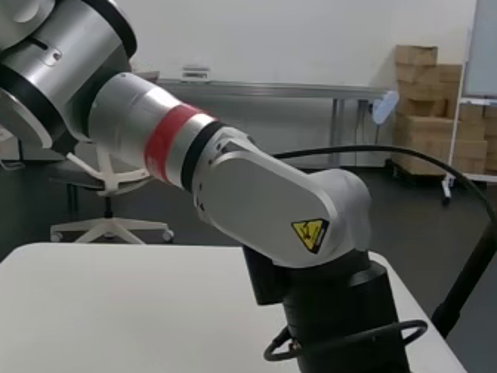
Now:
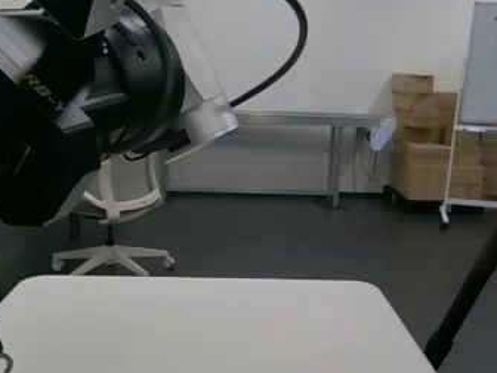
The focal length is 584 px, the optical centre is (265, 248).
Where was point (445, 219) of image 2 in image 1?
[448, 194]
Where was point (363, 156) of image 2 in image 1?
[364, 129]
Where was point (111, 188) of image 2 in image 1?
[109, 160]
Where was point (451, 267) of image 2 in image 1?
[453, 241]
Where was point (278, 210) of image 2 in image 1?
hidden
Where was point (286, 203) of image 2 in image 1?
hidden
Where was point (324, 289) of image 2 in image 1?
hidden
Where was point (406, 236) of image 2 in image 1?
[407, 210]
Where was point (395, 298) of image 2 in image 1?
[397, 272]
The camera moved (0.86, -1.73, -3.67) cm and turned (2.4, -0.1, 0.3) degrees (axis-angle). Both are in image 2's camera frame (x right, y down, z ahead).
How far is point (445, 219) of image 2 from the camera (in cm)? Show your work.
Same point in image 1: (448, 194)
Lens distortion: small
With the camera's turn undone = (448, 194) rotated by (-2.4, 0.1, -0.3) degrees = (448, 218)
Disparity in x = 448 - 445 = 3 px, too small to triangulate
Estimated depth ≈ 491.1 cm
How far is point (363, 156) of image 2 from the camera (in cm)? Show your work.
Same point in image 1: (364, 129)
Lens distortion: small
With the camera's turn undone = (364, 129) rotated by (-2.4, 0.1, -0.3) degrees = (364, 154)
Disparity in y = 154 - 156 = -2 px, too small to triangulate
Estimated depth ≈ 547.0 cm
